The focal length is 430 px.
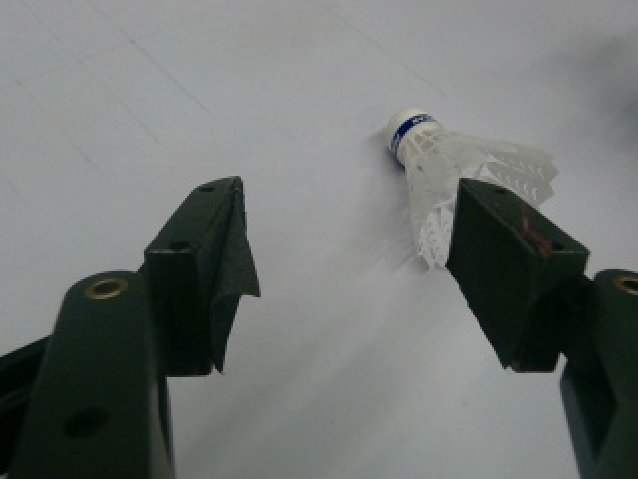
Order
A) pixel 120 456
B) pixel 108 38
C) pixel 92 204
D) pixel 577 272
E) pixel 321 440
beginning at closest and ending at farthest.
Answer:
pixel 120 456 < pixel 577 272 < pixel 321 440 < pixel 92 204 < pixel 108 38

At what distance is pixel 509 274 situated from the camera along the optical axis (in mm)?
85

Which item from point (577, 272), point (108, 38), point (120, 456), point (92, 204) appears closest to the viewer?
point (120, 456)

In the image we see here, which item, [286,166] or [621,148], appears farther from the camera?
[621,148]

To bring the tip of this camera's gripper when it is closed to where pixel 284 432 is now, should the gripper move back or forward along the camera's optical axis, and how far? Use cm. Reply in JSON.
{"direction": "forward", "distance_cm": 4.1}

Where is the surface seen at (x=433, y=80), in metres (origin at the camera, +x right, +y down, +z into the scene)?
(0.070, -0.097, 0.263)

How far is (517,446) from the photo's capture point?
158mm

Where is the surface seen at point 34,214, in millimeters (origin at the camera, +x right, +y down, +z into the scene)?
(-114, -10, 175)

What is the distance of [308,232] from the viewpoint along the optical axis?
0.192 metres

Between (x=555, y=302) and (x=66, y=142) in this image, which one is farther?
(x=66, y=142)

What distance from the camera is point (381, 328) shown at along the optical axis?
174 mm

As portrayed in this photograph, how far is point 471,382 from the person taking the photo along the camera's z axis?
0.168 m

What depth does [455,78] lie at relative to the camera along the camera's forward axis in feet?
0.879

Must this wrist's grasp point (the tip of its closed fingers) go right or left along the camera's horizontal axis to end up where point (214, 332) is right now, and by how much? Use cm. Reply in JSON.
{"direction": "left", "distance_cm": 2.7}

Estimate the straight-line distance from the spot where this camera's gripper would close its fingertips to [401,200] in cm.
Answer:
10.9

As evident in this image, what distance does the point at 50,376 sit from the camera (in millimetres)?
57

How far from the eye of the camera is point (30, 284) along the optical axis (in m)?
0.161

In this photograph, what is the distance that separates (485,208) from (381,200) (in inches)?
4.56

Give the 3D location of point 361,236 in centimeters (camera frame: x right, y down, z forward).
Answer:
(1.9, -0.1, 19.6)

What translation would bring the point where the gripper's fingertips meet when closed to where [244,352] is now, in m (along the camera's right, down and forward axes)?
(-0.035, 0.046, 0.053)

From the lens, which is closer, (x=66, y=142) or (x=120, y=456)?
(x=120, y=456)

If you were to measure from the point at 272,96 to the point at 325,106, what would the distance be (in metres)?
0.029

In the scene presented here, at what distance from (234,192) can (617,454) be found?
0.286 feet

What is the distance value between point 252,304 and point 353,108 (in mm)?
127

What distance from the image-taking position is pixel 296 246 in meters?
0.187

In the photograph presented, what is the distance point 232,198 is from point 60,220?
0.365 ft

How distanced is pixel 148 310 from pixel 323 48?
232mm
